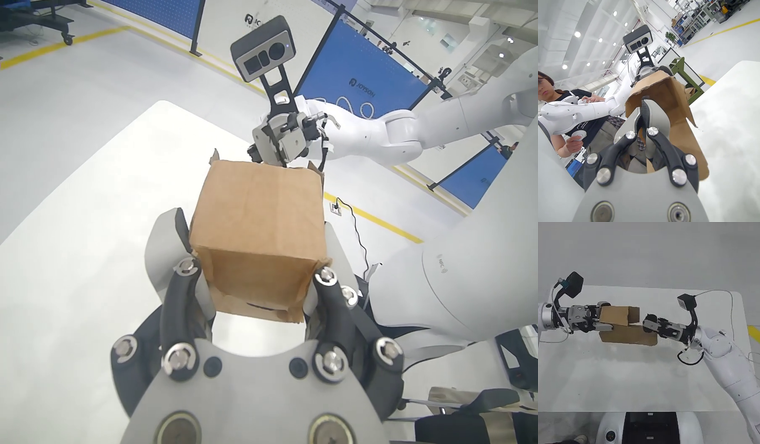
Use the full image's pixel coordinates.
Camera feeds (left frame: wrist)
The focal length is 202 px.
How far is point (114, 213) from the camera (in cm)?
38.5
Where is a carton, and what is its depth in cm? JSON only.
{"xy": [259, 213], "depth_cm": 11.1}
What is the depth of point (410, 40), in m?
2.859
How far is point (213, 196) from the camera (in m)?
0.119
